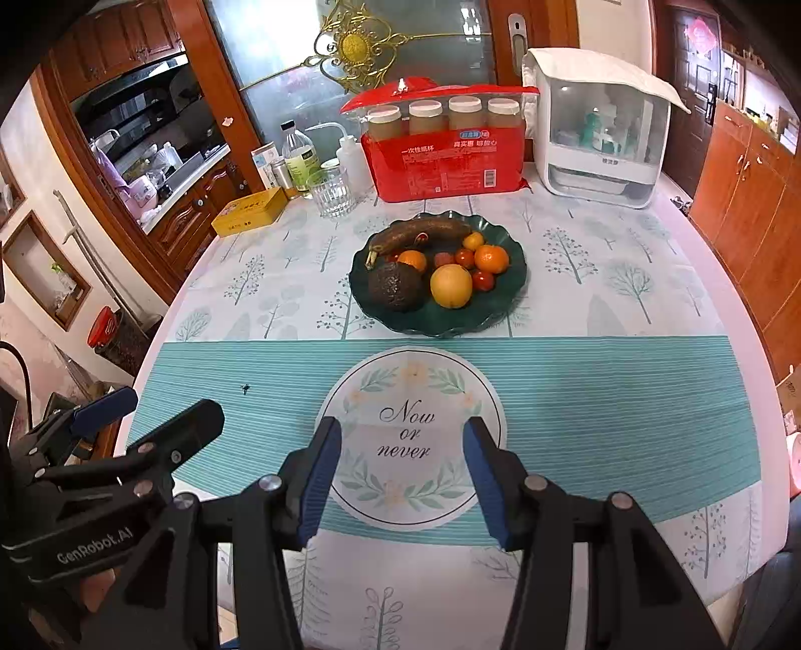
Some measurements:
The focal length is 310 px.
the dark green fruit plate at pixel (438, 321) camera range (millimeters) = 366
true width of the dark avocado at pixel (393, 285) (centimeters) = 6.5
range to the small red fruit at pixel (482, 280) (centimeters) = 37.1
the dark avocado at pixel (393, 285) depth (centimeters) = 35.2
